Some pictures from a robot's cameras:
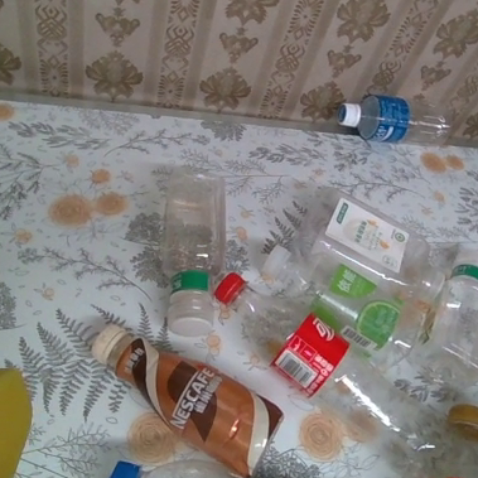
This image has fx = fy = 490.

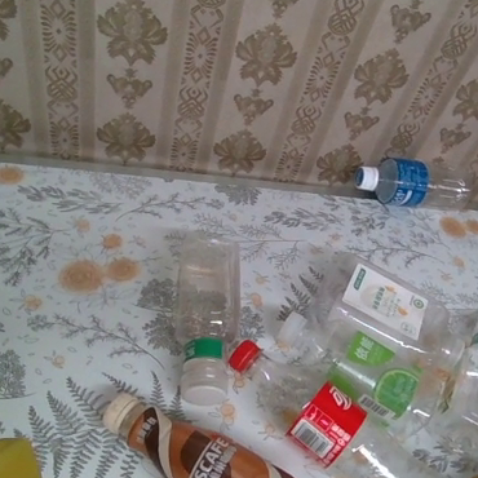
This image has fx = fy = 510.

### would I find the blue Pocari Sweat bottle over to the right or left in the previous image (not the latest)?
right

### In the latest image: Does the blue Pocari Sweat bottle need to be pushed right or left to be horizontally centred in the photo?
left

